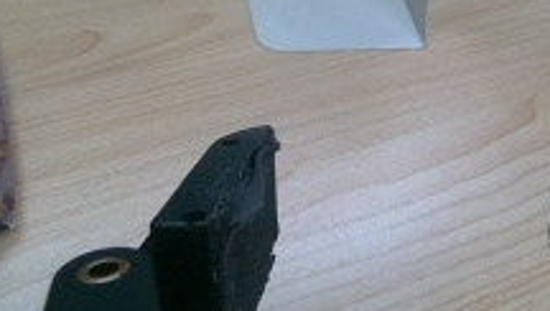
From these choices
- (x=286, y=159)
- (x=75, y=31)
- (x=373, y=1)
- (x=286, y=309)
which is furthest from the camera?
(x=373, y=1)

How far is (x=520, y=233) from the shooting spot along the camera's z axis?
215mm

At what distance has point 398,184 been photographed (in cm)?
22.2

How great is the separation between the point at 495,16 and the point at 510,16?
0.41 inches

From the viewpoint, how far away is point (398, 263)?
0.661 feet

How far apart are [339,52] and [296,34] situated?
22 mm

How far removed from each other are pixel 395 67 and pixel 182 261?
0.21 meters

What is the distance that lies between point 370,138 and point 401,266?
5.9 cm

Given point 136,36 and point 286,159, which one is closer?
point 286,159

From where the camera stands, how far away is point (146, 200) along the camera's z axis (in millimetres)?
206

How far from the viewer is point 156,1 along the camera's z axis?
10.54 inches

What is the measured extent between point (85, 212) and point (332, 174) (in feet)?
0.29

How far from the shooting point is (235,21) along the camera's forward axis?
10.48 inches

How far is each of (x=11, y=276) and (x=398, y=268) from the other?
0.13 meters

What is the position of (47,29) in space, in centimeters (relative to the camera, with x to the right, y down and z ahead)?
(-9.4, -5.3, 24.8)

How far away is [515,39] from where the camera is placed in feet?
0.95

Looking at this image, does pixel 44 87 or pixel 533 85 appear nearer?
pixel 44 87

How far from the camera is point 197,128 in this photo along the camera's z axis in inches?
8.95

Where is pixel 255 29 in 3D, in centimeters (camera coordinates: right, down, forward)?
(-0.8, -6.0, 26.4)

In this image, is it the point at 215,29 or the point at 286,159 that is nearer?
the point at 286,159

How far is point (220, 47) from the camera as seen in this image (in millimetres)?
255

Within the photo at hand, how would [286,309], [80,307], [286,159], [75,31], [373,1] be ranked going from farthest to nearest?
[373,1]
[75,31]
[286,159]
[286,309]
[80,307]

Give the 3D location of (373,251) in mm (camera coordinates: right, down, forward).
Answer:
(37, 35, 204)
